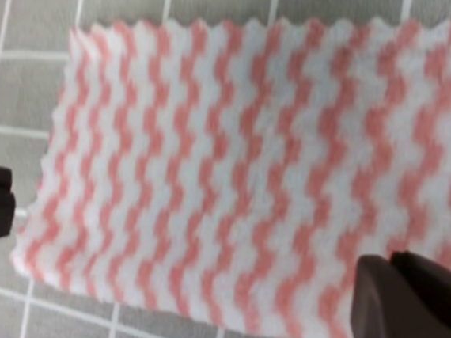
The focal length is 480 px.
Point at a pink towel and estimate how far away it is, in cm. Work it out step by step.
Pixel: (227, 162)
Edge pixels: (236, 26), (236, 329)
Span in pixels = 329 - 26 = 303 px
Actual span ~ 11.6 cm
Depth = focal length * actual span / span in pixels = 480 * 11.6 / 303 = 18.4 cm
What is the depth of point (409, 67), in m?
0.16
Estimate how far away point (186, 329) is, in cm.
19.1
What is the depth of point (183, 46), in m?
0.20
